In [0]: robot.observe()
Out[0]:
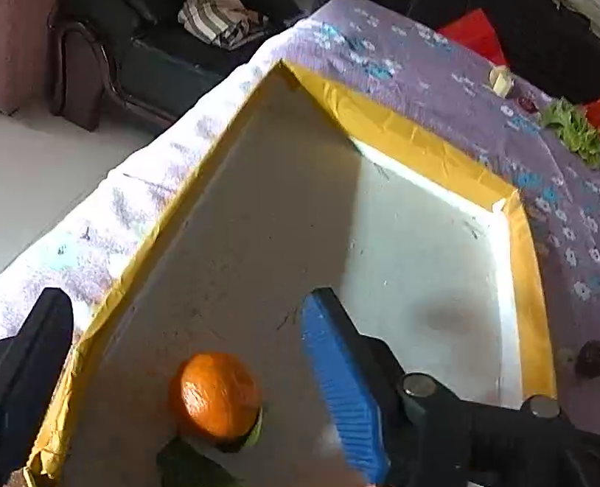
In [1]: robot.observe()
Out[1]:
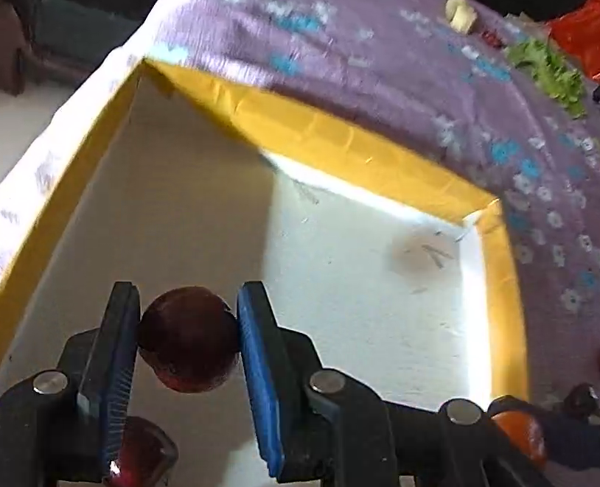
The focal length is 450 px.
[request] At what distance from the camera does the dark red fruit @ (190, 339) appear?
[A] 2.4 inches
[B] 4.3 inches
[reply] B
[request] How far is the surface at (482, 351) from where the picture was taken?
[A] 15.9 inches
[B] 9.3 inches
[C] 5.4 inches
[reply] B
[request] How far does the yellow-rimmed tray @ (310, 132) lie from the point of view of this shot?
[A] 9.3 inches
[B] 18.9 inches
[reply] A
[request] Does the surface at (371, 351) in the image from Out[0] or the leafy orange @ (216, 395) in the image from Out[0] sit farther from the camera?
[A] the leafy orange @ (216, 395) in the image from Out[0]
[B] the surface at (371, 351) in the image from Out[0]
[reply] A
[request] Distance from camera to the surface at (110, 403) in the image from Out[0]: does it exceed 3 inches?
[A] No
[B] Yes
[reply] B
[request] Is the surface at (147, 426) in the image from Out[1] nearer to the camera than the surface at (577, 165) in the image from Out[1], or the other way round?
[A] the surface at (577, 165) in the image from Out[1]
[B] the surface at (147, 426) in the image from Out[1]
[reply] B
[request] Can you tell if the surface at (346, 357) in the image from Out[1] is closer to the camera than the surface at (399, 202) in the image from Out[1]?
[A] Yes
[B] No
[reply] A
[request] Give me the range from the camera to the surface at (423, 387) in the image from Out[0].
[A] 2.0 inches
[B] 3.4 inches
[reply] B
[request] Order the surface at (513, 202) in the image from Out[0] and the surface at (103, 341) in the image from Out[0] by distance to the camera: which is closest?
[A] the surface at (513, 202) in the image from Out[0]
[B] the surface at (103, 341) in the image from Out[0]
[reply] B
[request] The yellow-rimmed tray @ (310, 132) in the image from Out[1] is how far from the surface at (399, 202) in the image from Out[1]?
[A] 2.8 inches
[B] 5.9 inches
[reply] A
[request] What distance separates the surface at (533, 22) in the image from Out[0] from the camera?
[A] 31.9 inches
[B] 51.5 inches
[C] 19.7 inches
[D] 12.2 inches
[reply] B
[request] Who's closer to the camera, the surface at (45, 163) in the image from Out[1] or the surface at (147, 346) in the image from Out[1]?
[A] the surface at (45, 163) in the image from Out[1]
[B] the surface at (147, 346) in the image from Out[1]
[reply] B
